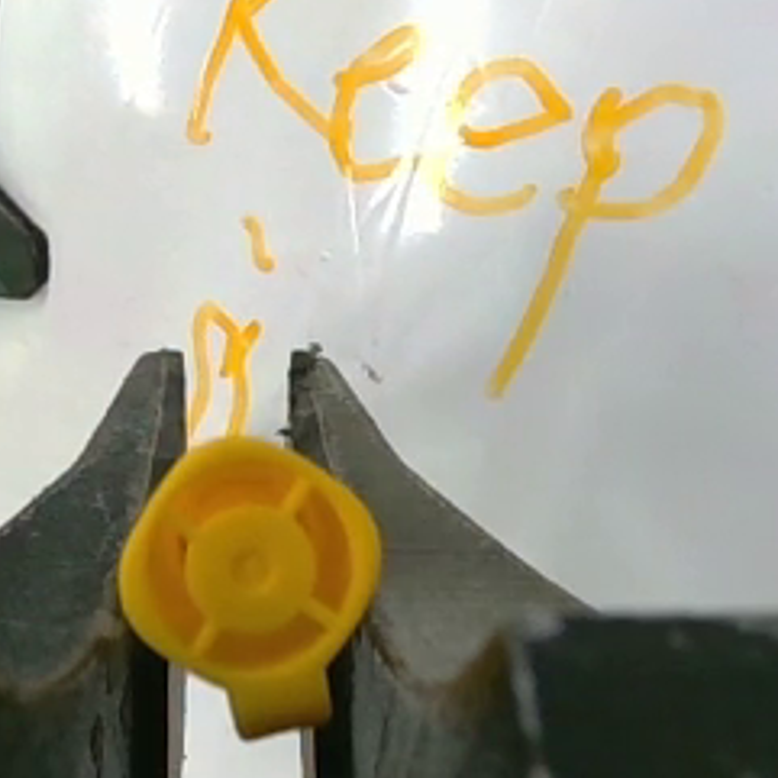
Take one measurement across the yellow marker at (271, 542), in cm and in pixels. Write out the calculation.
Real span ≈ 1.5 cm
Edges: (204, 678), (310, 464)
Span in pixels = √((310 − 204)² + (678 − 464)²) = 239 px
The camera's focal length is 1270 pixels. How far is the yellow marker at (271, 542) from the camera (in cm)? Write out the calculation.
Distance = focal length × real span ÷ span in pixels = 1270 × 1.5 ÷ 239 = 8.0 cm
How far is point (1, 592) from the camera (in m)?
0.083
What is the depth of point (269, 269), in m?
0.215
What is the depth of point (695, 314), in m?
0.181
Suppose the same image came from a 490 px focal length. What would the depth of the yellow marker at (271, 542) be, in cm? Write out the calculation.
Distance = focal length × real span ÷ span in pixels = 490 × 1.5 ÷ 239 = 3.1 cm
